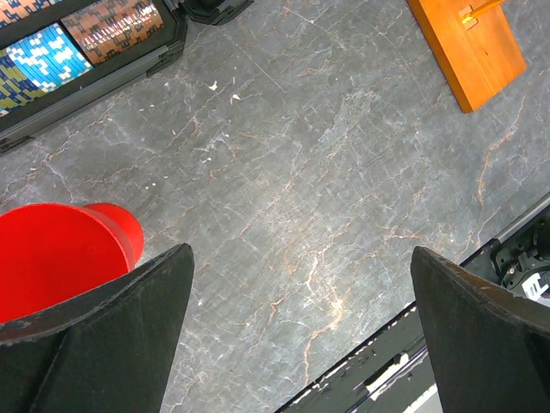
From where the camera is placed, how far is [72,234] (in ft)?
0.74

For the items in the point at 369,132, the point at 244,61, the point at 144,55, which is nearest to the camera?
the point at 144,55

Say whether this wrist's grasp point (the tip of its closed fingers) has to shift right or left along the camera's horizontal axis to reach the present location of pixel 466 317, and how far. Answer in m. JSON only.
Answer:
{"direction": "right", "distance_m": 0.039}

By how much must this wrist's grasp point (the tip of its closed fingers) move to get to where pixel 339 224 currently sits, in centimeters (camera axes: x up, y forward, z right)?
(-0.3, 29.4, 6.7)

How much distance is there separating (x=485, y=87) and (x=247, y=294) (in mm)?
407

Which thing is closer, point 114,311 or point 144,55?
point 114,311

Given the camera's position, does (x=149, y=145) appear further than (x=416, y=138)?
No

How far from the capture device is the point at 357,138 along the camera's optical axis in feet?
1.45

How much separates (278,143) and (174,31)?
5.86 inches

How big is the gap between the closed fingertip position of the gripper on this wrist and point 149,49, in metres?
0.26

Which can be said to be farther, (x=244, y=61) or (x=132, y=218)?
(x=244, y=61)

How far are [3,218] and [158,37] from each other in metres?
0.20

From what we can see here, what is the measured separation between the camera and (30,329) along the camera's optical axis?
2.99 inches

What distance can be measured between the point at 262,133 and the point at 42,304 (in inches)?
10.19

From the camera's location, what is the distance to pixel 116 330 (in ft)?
0.30

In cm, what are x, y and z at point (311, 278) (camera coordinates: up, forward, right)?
(-8.4, 43.5, 4.4)

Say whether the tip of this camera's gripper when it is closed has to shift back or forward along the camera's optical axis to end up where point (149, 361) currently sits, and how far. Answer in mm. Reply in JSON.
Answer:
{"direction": "back", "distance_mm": 38}

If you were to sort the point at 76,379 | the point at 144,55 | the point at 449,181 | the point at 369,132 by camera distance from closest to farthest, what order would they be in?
the point at 76,379
the point at 144,55
the point at 369,132
the point at 449,181

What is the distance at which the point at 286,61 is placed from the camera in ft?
1.36

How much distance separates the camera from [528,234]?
521 mm

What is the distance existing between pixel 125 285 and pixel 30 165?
31.2 centimetres

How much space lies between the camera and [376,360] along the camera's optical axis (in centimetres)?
46.5

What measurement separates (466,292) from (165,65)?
352 millimetres

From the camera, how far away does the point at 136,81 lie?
0.36m

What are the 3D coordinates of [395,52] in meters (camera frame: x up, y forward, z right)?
(0.193, 0.453, 0.152)

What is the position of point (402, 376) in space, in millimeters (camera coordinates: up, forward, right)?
(-225, 476, 169)

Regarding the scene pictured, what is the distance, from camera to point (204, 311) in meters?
0.40
